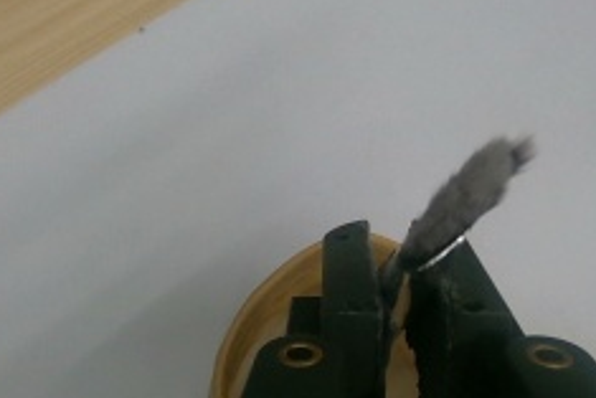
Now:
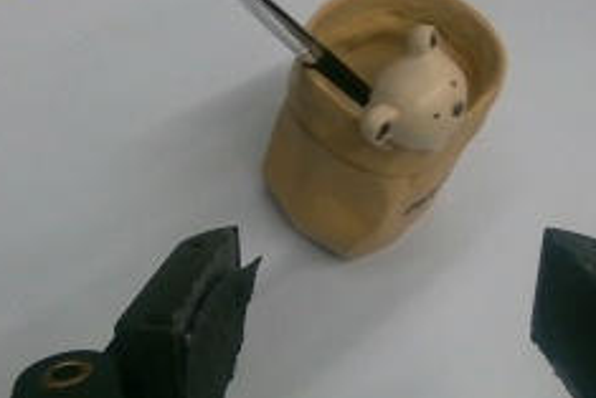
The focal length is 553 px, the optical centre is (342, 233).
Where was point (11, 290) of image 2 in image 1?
out of view
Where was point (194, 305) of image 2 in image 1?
on the gripper
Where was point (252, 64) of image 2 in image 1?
[191, 247]
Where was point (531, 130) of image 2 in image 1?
[524, 276]
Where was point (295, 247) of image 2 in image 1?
out of view
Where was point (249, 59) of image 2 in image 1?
[187, 240]
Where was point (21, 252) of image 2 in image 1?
out of view
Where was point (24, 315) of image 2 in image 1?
out of view
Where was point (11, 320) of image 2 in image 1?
out of view
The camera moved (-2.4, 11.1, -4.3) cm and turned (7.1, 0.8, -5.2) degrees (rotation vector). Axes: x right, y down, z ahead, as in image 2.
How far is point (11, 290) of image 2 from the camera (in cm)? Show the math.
In image 1: out of view, so can't triangulate
Estimated depth ≈ 20.2 cm
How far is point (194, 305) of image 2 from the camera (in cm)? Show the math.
In image 1: it moves with the camera, so can't triangulate
Estimated depth ≈ 7.7 cm
